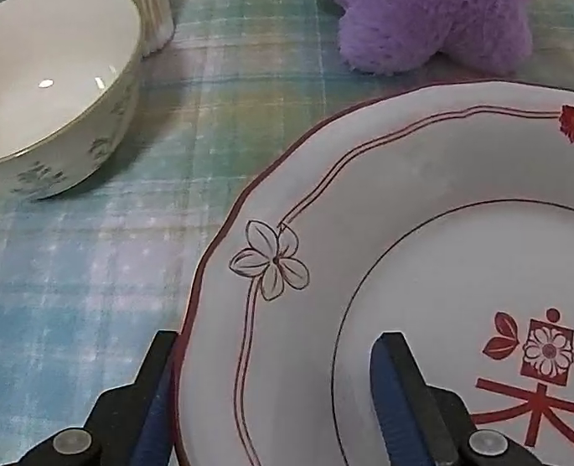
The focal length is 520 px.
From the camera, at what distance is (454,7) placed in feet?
0.790

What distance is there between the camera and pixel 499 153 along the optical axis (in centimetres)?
14.5

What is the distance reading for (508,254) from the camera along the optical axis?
0.141 metres

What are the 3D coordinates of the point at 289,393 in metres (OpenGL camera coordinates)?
(0.001, -0.036, -0.113)

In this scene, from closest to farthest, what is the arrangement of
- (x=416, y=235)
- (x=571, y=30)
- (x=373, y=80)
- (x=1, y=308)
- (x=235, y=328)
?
1. (x=235, y=328)
2. (x=416, y=235)
3. (x=1, y=308)
4. (x=373, y=80)
5. (x=571, y=30)

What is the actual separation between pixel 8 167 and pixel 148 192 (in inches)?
3.13

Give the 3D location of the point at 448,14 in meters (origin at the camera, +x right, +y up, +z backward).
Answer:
(0.085, 0.113, -0.243)

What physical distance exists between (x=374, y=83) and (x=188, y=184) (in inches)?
4.64

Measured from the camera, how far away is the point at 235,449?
9.7 cm

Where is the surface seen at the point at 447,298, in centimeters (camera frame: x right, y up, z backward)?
(4.4, -1.8, -13.7)

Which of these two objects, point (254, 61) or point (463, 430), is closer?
point (463, 430)

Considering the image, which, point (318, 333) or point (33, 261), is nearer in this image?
point (318, 333)

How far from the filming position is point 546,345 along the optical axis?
12.8 centimetres

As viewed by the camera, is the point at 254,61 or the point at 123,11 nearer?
the point at 123,11

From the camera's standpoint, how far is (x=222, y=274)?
0.116m

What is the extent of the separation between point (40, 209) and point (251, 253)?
0.169m

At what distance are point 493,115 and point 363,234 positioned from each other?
0.177 feet

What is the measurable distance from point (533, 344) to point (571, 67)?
0.235 metres

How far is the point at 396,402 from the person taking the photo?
9.7 centimetres

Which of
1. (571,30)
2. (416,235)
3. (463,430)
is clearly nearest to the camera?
(463,430)

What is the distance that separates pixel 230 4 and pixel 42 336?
0.781 ft

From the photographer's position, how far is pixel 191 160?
25.3 cm

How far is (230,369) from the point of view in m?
0.106
